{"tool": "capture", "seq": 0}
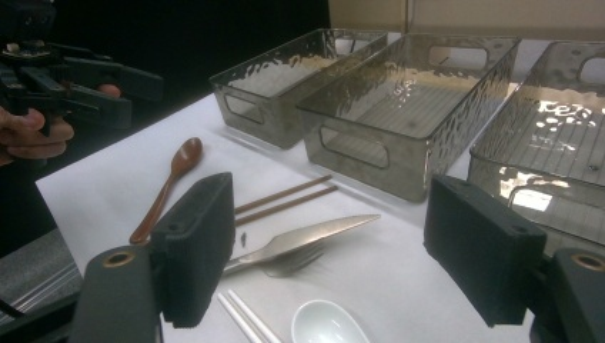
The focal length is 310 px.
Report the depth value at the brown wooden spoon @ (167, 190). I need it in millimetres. 389 mm
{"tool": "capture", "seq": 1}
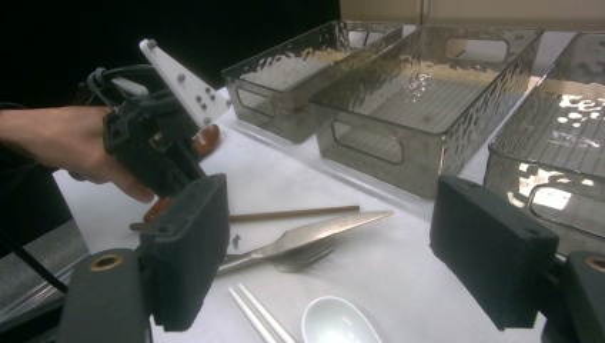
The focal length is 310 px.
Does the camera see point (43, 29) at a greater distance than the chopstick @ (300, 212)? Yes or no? Yes
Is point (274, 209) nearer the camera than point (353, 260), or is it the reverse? Point (353, 260)
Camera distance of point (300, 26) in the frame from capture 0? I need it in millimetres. 1645 mm
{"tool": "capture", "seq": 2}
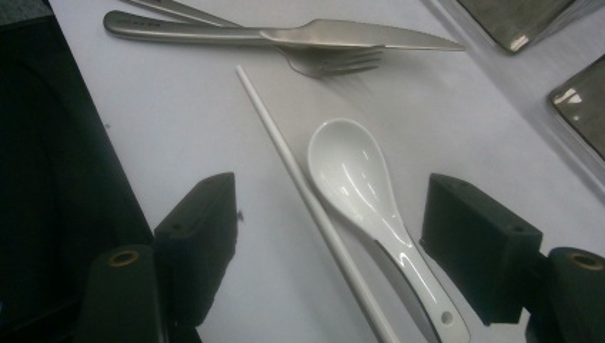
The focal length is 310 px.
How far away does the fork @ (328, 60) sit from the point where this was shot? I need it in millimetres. 202 mm
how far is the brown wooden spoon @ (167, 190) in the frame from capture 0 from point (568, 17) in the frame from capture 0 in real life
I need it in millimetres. 1396 mm
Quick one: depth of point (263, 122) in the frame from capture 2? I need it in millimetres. 190 mm
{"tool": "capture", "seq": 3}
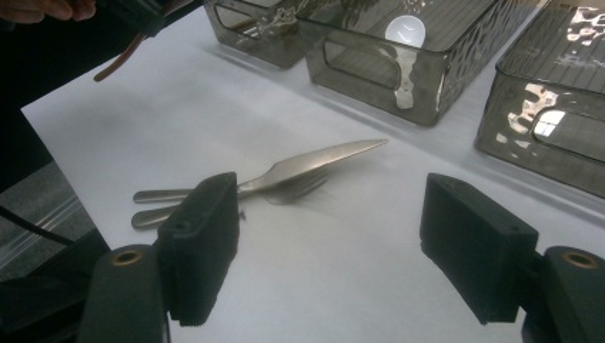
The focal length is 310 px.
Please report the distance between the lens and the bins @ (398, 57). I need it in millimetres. 244 mm
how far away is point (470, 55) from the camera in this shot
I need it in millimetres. 259 mm
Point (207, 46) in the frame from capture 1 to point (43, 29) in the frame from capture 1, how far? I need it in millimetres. 551 mm
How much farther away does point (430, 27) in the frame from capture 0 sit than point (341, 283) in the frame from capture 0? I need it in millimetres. 1112 mm
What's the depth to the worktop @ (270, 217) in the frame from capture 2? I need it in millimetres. 172 mm
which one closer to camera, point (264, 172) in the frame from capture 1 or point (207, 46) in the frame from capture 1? Point (264, 172) in the frame from capture 1
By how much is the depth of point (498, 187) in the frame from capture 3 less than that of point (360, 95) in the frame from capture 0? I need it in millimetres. 196 mm
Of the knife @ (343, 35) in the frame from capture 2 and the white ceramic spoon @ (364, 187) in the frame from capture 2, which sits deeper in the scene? The knife
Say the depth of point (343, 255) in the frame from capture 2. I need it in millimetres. 168 mm
